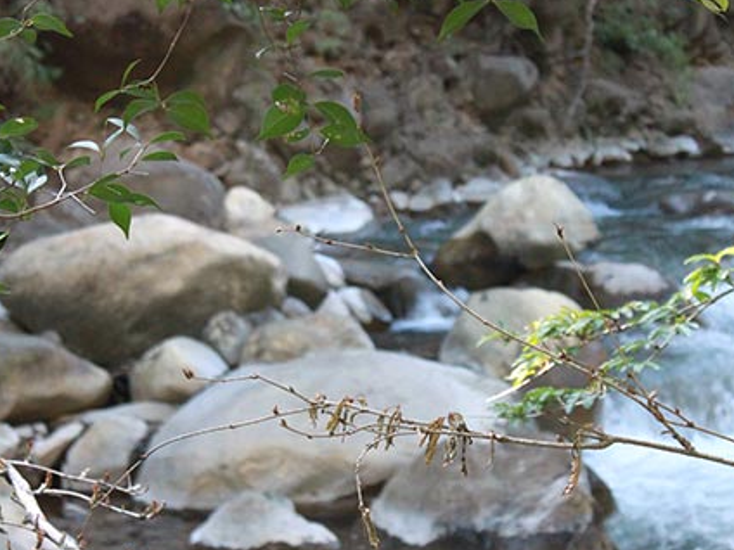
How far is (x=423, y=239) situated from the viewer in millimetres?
9547

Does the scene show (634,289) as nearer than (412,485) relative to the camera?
No

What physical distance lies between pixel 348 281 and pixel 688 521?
364 cm

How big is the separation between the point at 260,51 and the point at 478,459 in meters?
3.83

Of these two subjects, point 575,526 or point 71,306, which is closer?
point 575,526

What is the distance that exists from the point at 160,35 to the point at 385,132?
255cm

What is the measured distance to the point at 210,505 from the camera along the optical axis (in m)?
5.24

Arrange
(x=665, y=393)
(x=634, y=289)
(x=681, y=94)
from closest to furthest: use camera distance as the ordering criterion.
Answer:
(x=665, y=393)
(x=634, y=289)
(x=681, y=94)

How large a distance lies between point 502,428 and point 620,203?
5.98m

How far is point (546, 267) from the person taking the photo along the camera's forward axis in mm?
8276

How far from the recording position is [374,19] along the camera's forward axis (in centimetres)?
1232

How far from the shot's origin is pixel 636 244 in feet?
29.1

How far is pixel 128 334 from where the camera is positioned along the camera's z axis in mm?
6636

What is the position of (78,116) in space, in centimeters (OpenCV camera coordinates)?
(-233, -128, 990)

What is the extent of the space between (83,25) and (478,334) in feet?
15.7

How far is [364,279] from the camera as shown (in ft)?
27.1

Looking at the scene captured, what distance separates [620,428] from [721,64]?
9213mm

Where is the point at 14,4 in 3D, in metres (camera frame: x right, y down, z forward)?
(-2.53, -1.95, 8.81)

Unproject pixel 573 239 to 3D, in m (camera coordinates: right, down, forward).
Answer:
(1.50, -0.26, 8.80)

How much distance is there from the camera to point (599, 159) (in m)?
12.5

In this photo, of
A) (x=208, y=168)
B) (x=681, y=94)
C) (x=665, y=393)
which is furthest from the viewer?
(x=681, y=94)

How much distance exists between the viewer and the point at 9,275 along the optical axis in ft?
21.9

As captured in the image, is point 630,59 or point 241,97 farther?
point 630,59
